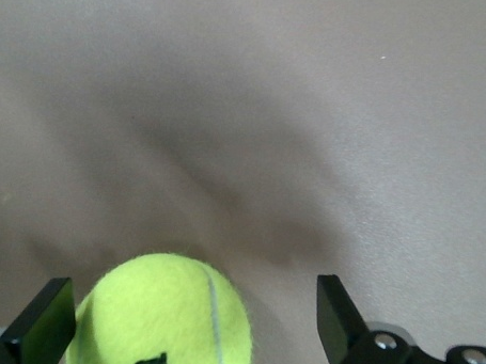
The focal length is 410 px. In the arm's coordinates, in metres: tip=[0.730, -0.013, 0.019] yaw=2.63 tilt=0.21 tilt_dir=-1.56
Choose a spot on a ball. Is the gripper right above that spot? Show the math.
Ball: at (158, 329)
Spot straight below the gripper: (196, 292)
Offset right in the image: about -0.006 m
Offset up in the image: about 0.000 m
Image right, in the arm's axes = (cos(yaw), sin(yaw)) = (cos(2.63), sin(2.63)) = (-0.872, 0.490)
Image up, in the arm's axes = (-sin(yaw), cos(yaw)) = (-0.490, -0.872)
Move = offset right * image right + offset up * image up = -0.006 * (-0.872, 0.490) + 0.000 * (-0.490, -0.872) = (0.005, -0.003) m
Target = tip + move = (0.730, -0.013) + (0.005, -0.003) = (0.735, -0.016) m
Distance to move = sqrt(0.005^2 + (-0.003)^2) = 0.006 m
Lined up (within 0.02 m)? 0.006 < 0.02, so yes
